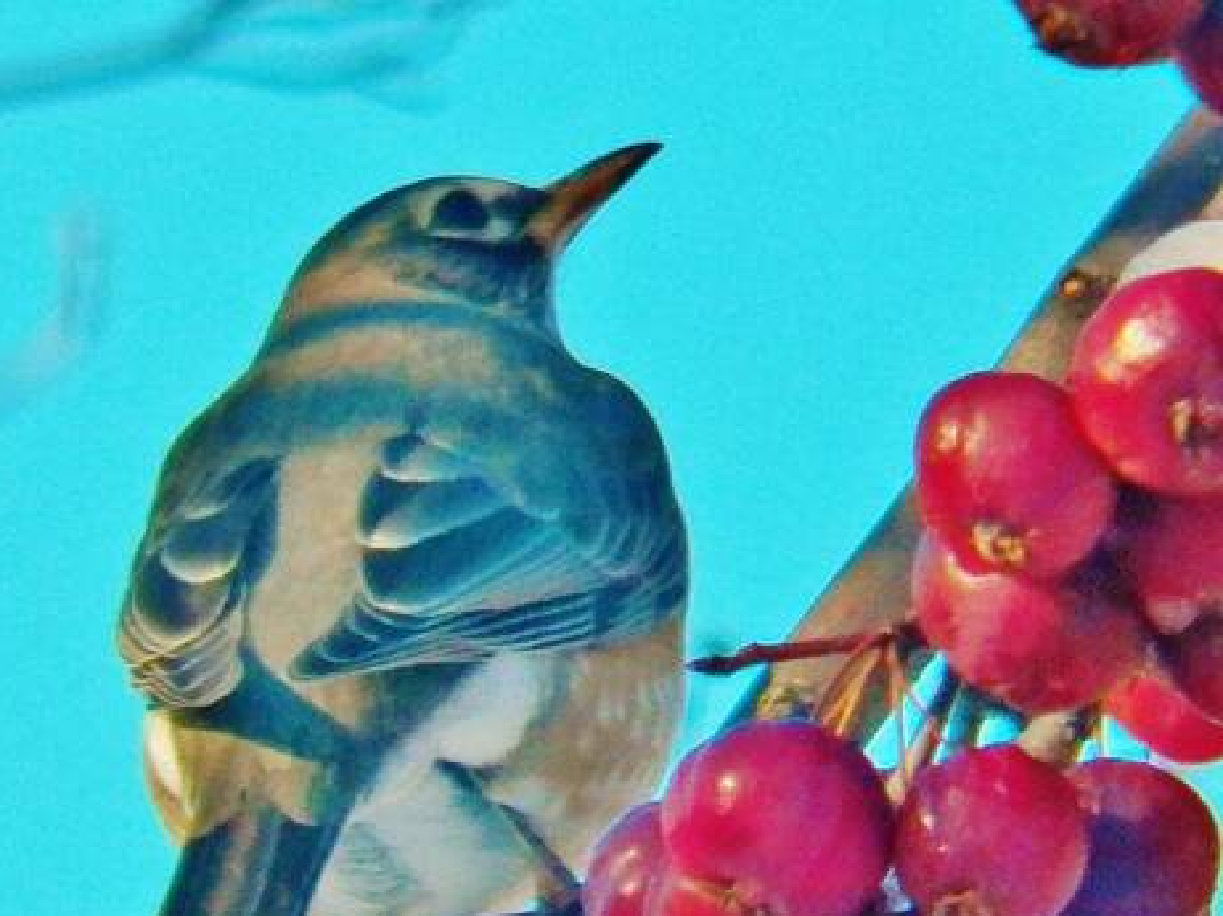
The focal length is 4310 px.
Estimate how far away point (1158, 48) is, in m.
0.404
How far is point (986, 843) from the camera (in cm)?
38.8
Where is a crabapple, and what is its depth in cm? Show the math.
Location: (782, 822)
Opposite edges: (676, 774), (885, 872)
Size in the image = √((885 - 676)² + (872 - 774)²) = 231 px
Physical size ≈ 2.1 cm
Distance = focal length × physical size / size in the image = 4310 × 2.1 / 231 = 39.2 cm
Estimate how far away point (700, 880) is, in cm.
40.1
